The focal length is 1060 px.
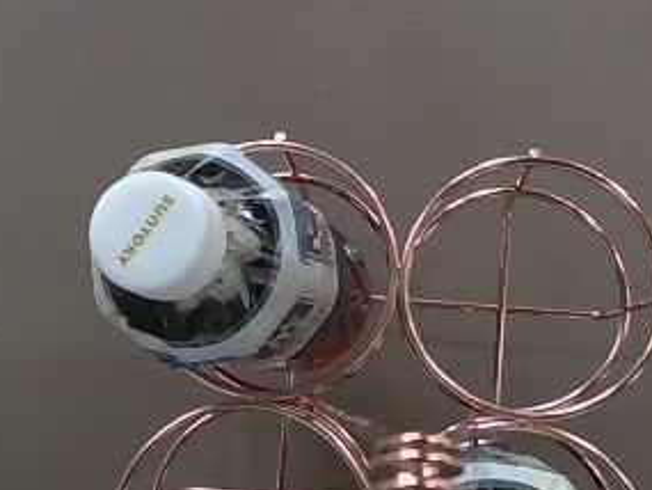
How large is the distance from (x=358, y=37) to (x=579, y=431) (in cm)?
21.0

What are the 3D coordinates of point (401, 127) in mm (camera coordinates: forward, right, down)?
(503, 36, -56)

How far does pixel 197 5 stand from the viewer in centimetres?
51.0

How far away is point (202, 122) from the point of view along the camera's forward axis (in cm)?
50.2

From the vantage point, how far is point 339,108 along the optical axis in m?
0.50

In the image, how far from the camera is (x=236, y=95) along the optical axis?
504 millimetres

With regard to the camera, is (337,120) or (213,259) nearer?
(213,259)

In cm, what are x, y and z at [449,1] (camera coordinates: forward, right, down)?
(51.1, 6.0, -11.8)

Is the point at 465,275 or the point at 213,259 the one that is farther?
the point at 465,275

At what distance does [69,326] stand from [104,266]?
219 millimetres

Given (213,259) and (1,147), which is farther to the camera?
(1,147)

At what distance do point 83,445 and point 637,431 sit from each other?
0.822 ft

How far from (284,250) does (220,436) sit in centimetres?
20.3

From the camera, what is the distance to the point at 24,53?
505 millimetres

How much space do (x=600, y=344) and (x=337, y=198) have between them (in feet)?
0.45

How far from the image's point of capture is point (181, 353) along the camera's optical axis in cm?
30.4

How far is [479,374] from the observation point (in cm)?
48.9

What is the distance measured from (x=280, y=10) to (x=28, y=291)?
178 mm

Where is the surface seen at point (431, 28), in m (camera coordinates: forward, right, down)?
(0.510, 0.051, -0.104)

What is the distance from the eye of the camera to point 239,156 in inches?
12.03

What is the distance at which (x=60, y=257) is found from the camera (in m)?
0.49
